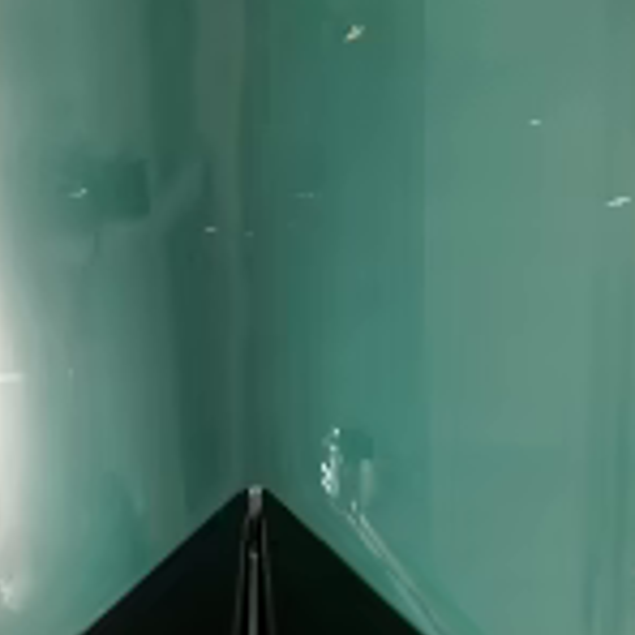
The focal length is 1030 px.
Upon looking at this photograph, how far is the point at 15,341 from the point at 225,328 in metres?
0.08

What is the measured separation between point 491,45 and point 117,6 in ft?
0.47

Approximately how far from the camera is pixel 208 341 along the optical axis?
1.349 ft

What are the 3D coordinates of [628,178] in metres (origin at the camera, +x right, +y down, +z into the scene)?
(0.128, -0.058, 0.436)

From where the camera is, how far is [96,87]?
378 mm

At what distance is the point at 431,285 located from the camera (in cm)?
42.8

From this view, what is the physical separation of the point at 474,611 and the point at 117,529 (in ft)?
0.55

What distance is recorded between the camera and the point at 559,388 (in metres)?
0.45

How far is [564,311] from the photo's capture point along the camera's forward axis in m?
0.44

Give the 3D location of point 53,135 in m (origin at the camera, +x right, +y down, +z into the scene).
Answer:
(-0.097, -0.067, 0.378)

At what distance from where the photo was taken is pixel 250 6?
38.4cm

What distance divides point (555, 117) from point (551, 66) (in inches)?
0.80

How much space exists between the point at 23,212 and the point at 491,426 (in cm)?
21.6

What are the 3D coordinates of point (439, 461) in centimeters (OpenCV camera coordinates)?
(5.3, 6.2, 44.9)

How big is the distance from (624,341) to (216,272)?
0.595 feet

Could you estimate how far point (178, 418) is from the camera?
0.42 meters

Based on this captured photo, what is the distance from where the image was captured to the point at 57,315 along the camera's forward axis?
394mm

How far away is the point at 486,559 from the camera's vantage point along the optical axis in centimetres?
46.7
